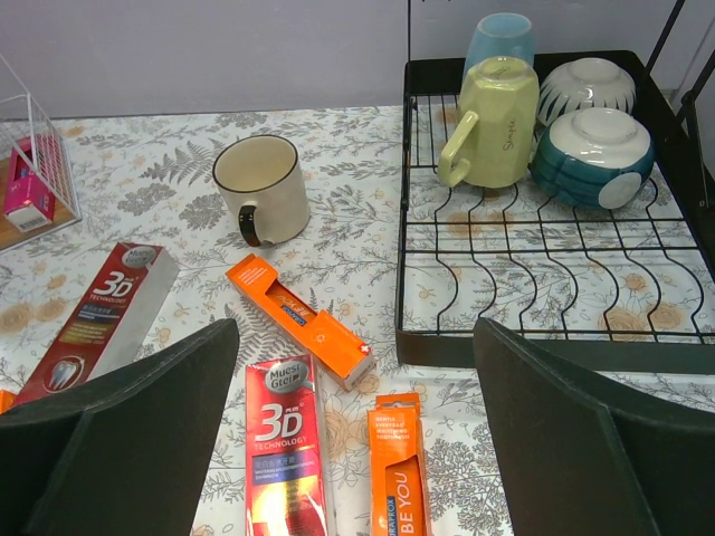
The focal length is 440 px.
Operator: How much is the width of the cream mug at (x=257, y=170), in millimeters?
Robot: 81 mm
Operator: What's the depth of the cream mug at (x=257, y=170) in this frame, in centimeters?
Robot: 47.6 cm
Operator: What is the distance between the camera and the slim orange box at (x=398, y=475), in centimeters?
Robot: 31.6 cm
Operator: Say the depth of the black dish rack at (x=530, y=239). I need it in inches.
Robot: 17.9 in
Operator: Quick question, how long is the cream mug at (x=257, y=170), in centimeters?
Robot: 11.7 cm
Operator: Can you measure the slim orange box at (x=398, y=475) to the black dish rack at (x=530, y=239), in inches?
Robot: 10.7 in
